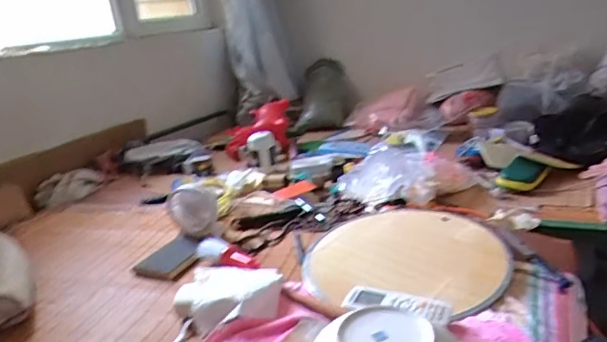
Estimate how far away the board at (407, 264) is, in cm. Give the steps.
Edge pixels: (308, 248), (512, 276)
Real span ≈ 36.9 cm
Apparent span = √((512 - 308)² + (276 - 248)²) = 206 px
Focal length ≈ 470 px
Depth = focal length · real span / apparent span = 470 · 36.9 / 206 = 84.2 cm
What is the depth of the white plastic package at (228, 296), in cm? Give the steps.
Edge pixels: (173, 302), (279, 299)
Real span ≈ 17.6 cm
Apparent span = √((279 - 173)² + (302 - 299)²) = 106 px
Depth = focal length · real span / apparent span = 470 · 17.6 / 106 = 78.0 cm
